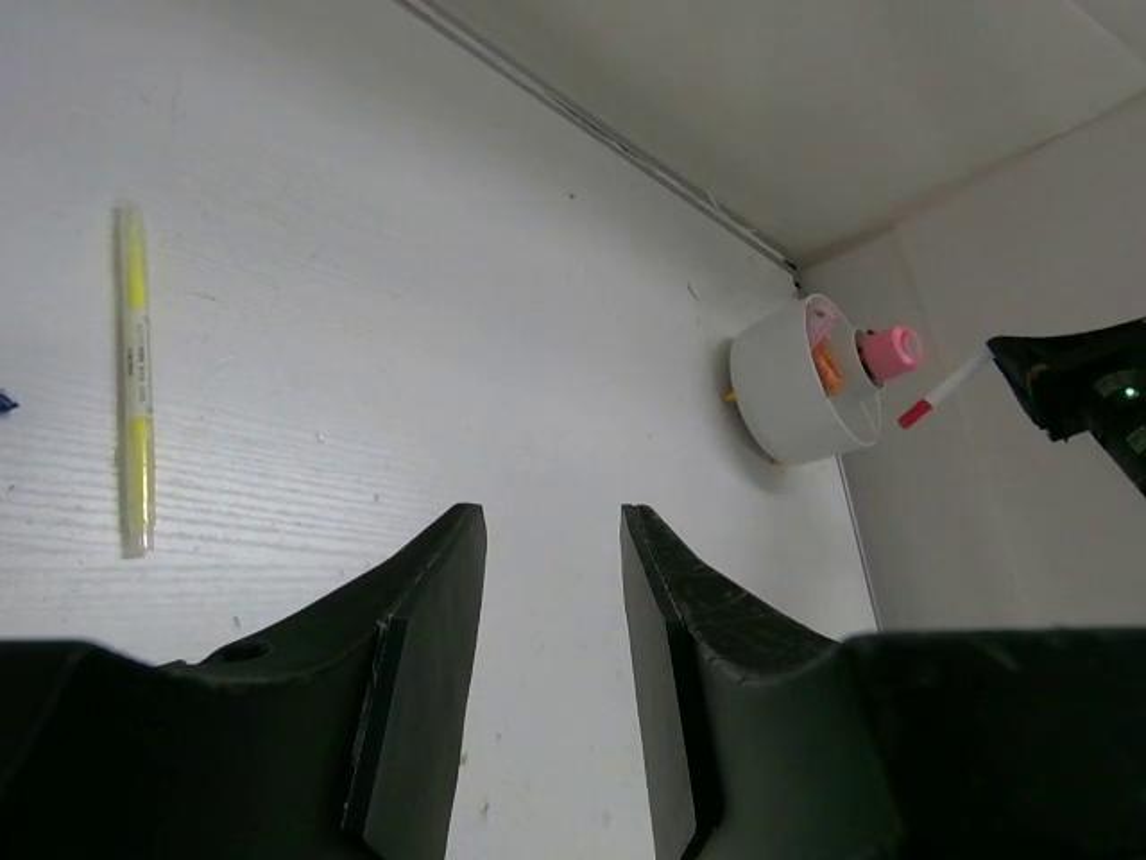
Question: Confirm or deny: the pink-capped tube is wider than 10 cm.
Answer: No.

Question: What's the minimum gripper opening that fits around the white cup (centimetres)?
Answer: 10.9 cm.

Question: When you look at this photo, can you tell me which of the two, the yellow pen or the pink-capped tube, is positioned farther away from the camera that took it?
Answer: The pink-capped tube.

